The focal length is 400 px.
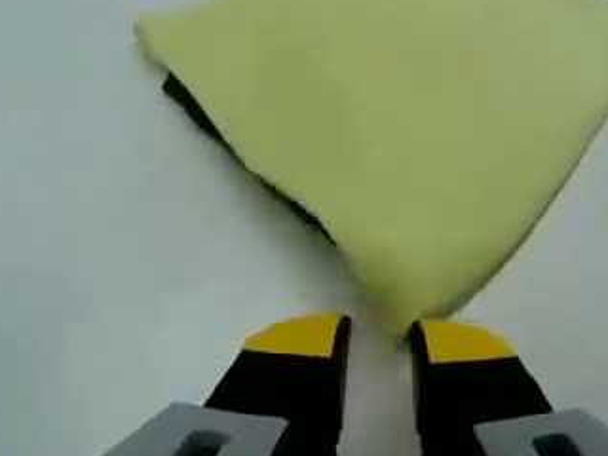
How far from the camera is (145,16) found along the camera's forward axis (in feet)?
0.697

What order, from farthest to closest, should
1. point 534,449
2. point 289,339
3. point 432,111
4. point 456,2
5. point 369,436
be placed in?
point 456,2 → point 432,111 → point 369,436 → point 289,339 → point 534,449

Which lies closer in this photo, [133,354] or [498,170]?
[133,354]

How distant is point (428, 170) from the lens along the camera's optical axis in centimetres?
15.8

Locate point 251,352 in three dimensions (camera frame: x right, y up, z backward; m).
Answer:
(-0.013, -0.031, -0.096)

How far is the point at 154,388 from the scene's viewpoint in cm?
12.9

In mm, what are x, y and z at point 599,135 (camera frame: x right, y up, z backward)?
(179, 49, -193)

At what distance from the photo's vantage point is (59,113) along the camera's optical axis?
0.589 ft

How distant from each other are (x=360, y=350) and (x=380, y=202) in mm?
55

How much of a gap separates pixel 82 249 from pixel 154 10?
164 mm

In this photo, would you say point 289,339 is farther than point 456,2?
No

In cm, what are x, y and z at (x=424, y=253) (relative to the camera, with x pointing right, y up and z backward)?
(4.3, -1.0, -14.1)

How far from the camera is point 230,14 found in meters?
0.206

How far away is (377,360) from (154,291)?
8.4cm

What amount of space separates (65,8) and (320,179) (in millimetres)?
232

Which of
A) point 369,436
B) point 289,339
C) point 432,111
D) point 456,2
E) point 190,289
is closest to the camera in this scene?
point 289,339

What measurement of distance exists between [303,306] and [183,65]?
0.130 metres

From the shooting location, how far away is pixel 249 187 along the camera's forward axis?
0.168 metres

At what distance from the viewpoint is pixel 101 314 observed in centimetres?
13.9

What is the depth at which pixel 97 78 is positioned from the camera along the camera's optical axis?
19.1 centimetres

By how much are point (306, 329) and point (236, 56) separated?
14.2 centimetres

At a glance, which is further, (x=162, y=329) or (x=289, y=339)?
(x=162, y=329)

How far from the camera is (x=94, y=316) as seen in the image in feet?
0.452
